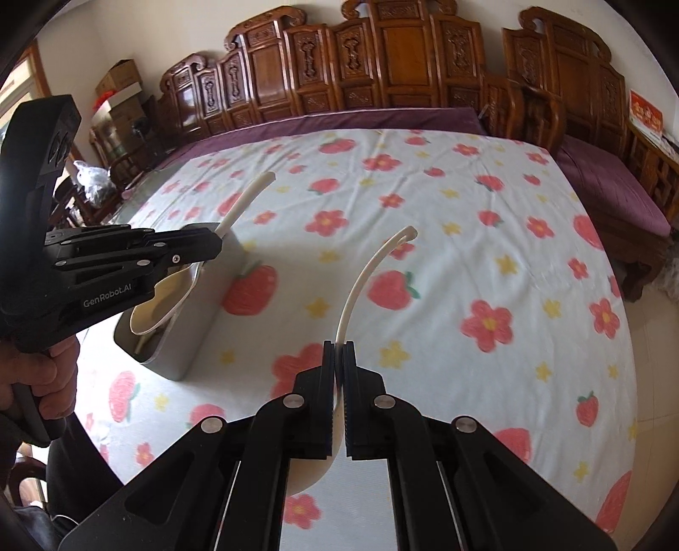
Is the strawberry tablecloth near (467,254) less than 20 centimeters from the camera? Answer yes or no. No
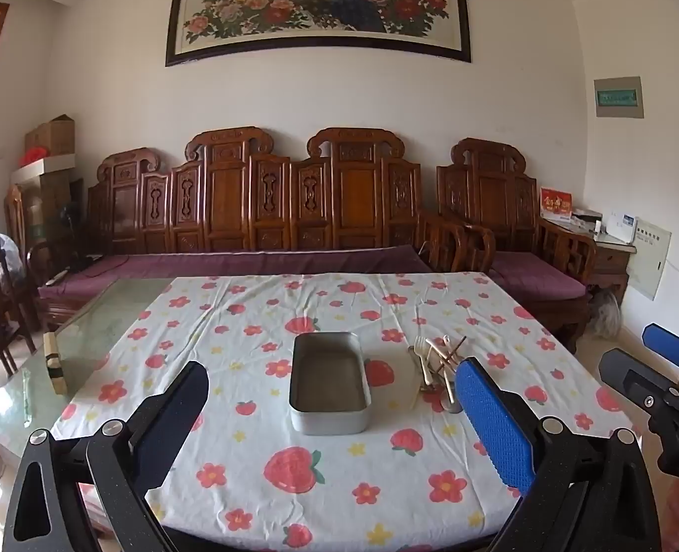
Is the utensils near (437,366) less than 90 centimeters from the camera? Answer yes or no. Yes
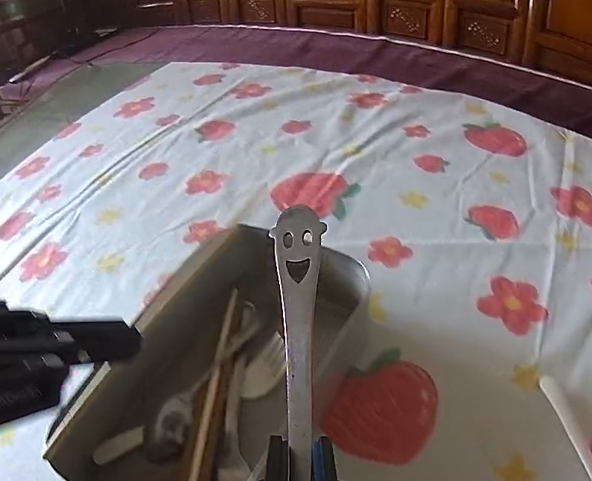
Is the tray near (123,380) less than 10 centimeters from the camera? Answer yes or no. No
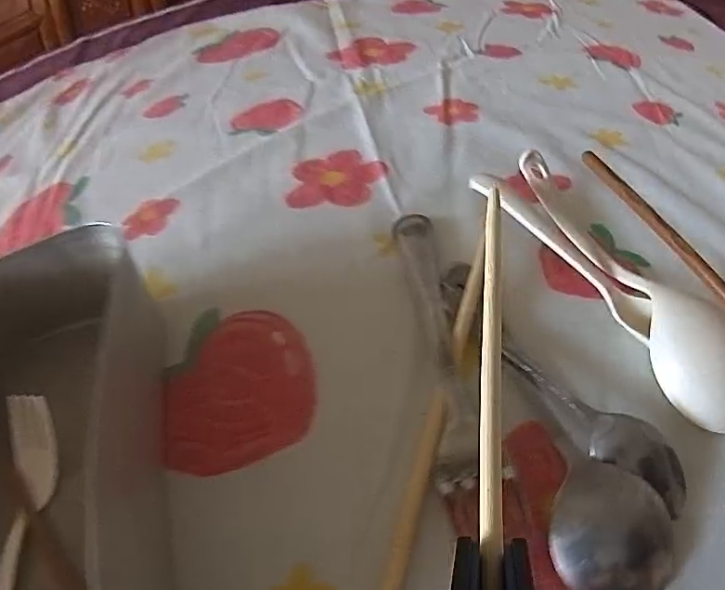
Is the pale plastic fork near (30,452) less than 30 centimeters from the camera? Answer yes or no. Yes
